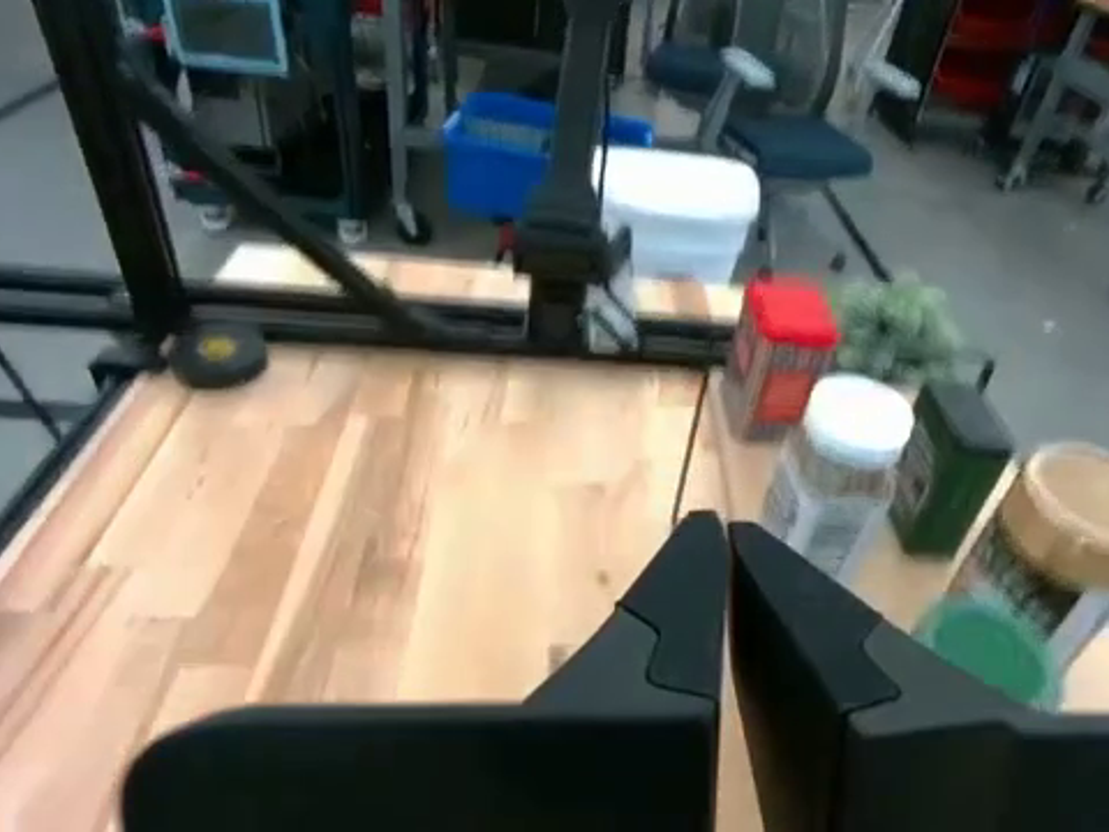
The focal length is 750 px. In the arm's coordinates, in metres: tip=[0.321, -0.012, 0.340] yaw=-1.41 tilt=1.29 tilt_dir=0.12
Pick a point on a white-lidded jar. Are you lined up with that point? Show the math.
White-lidded jar: at (828, 495)
Going straight down, the gripper lands: below the picture
Error right in the picture ~ 0.080 m
Error up in the picture ~ 0.160 m
Picture right, in the arm's axes = (cos(yaw), sin(yaw)) = (cos(-1.41), sin(-1.41)) = (0.160, -0.987)
Picture up, in the arm's axes = (-sin(yaw), cos(yaw)) = (0.987, 0.160)
Move = error right * picture right + error up * picture up = 0.080 * (0.160, -0.987) + 0.160 * (0.987, 0.160) = (0.171, -0.053) m
New position = tip + move = (0.321, -0.012) + (0.171, -0.053) = (0.492, -0.065) m
Length of the move = sqrt(0.171**2 + (-0.053)**2) = 0.179 m
Lined up (within 0.02 m)? 0.179 >= 0.02, so no
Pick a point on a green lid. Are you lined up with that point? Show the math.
Green lid: at (987, 643)
Going straight down, the gripper lands: below the picture
Error right in the picture ~ 0.106 m
Error up in the picture ~ 0.067 m
Picture right, in the arm's axes = (cos(yaw), sin(yaw)) = (cos(-1.41), sin(-1.41)) = (0.160, -0.987)
Picture up, in the arm's axes = (-sin(yaw), cos(yaw)) = (0.987, 0.160)
Move = error right * picture right + error up * picture up = 0.106 * (0.160, -0.987) + 0.067 * (0.987, 0.160) = (0.083, -0.094) m
New position = tip + move = (0.321, -0.012) + (0.083, -0.094) = (0.404, -0.106) m
Length of the move = sqrt(0.083**2 + (-0.094)**2) = 0.125 m
Lined up (within 0.02 m)? 0.125 >= 0.02, so no
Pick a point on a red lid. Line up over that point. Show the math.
Red lid: at (793, 315)
Going straight down, the gripper lands: below the picture
Error right in the picture ~ 0.085 m
Error up in the picture ~ 0.304 m
Picture right, in the arm's axes = (cos(yaw), sin(yaw)) = (cos(-1.41), sin(-1.41)) = (0.160, -0.987)
Picture up, in the arm's axes = (-sin(yaw), cos(yaw)) = (0.987, 0.160)
Move = error right * picture right + error up * picture up = 0.085 * (0.160, -0.987) + 0.304 * (0.987, 0.160) = (0.314, -0.035) m
New position = tip + move = (0.321, -0.012) + (0.314, -0.035) = (0.635, -0.047) m
Length of the move = sqrt(0.314**2 + (-0.035)**2) = 0.316 m
Lined up to begin with (within 0.02 m)? 0.316 >= 0.02, so no
